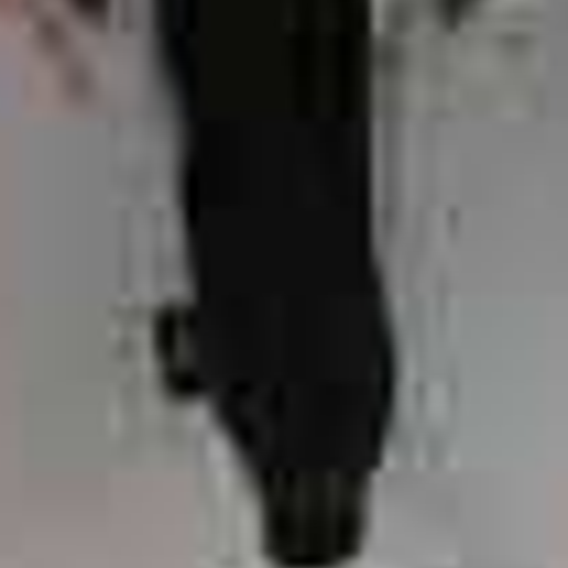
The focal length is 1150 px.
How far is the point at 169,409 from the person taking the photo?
264 mm

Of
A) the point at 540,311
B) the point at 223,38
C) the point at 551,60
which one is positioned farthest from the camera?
the point at 540,311

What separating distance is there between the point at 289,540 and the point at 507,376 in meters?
0.087

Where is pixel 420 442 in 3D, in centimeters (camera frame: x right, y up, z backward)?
(3.2, -3.8, -27.5)

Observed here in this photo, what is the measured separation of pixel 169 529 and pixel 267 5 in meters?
0.170

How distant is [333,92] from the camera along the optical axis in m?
0.155

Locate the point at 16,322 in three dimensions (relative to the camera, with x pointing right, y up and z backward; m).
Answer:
(-0.057, -0.008, -0.248)

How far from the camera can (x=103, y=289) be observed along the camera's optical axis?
0.245m

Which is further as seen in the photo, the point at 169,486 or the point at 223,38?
the point at 169,486

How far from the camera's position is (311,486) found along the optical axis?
184 millimetres

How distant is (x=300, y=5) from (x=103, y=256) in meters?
0.106

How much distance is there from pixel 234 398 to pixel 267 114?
46mm

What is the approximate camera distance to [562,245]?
24.6 centimetres

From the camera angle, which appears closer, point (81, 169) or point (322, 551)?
point (322, 551)

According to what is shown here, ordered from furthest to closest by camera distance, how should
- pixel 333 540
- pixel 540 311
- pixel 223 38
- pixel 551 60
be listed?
pixel 540 311 → pixel 551 60 → pixel 333 540 → pixel 223 38

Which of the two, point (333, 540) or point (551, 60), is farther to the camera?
point (551, 60)

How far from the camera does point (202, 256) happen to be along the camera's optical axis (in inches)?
6.58

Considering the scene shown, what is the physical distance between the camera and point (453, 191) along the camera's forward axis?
0.237 m

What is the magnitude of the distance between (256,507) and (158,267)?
7.3 cm

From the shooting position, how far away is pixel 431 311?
9.99 inches

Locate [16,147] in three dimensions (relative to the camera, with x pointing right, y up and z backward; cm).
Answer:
(-5.2, 2.7, -22.6)

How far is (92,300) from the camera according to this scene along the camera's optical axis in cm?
24.6
